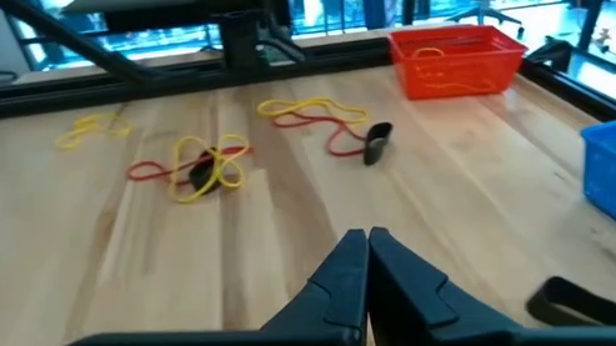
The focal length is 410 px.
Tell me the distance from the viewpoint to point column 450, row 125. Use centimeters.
Looks like 44.0 cm.

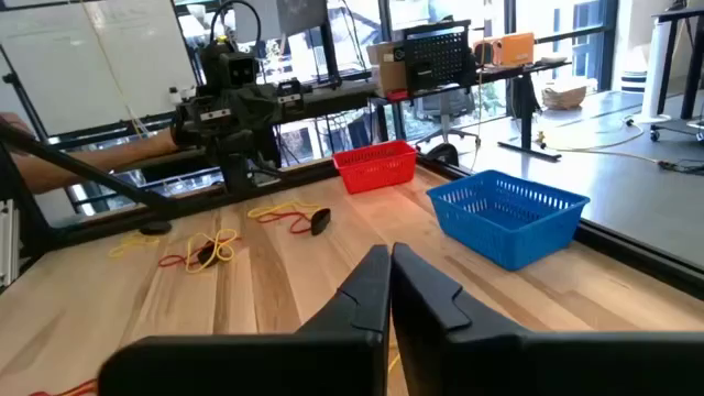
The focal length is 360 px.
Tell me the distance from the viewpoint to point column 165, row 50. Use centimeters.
Looks like 268.5 cm.

